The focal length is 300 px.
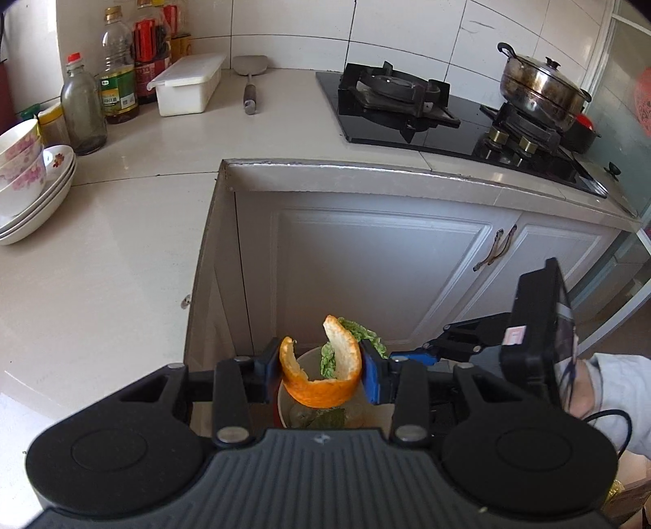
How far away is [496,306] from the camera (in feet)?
2.994

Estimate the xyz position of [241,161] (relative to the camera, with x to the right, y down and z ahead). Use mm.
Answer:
(-105, -147, 369)

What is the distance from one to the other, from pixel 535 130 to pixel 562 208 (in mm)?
271

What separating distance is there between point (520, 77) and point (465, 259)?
1.746ft

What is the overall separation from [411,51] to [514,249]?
635 mm

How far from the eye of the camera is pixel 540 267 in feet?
2.495

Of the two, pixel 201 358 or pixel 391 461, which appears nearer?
pixel 391 461

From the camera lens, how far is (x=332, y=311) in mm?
784

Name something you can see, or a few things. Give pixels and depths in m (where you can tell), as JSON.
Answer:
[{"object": "spatula", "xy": [250, 88], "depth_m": 0.501}, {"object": "leaf", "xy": [358, 332]}, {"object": "steel pot", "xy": [541, 88], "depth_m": 0.513}, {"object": "curled orange peel", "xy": [322, 387], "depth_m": 0.129}, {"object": "light-coloured bin", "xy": [285, 407], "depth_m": 0.558}, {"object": "white box", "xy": [187, 84], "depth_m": 0.395}]

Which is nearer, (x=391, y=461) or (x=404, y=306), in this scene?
(x=391, y=461)

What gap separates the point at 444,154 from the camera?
1.500 feet

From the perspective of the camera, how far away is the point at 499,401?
7.4cm

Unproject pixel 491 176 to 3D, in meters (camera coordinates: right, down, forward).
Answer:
(0.290, -0.167, 0.445)

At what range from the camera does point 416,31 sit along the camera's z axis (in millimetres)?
640

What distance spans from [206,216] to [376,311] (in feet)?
1.967

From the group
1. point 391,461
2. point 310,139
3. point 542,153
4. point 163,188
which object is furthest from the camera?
point 542,153

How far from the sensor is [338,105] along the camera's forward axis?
0.510 meters

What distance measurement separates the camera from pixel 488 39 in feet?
2.087
